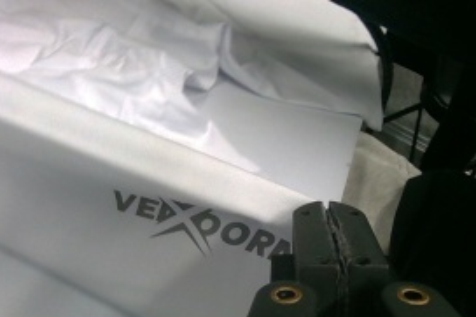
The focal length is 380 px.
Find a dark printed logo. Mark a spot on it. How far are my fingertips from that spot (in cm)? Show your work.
Where the fingertips would meet: pixel (326, 232), depth: about 11.2 cm
Dark printed logo: pixel (193, 221), depth: about 14.2 cm
Forward = object depth - fingertip depth = 14.2 - 11.2 = 3.0 cm
Right of the fingertips: about -4.7 cm
Down from the fingertips: about -0.2 cm
Distance = sqrt(forward^2 + right^2 + down^2) = sqrt(3.0^2 + (-4.7)^2 + (-0.2)^2) = 5.6 cm
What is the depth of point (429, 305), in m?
0.07
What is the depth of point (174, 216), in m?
0.14
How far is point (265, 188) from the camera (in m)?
0.14
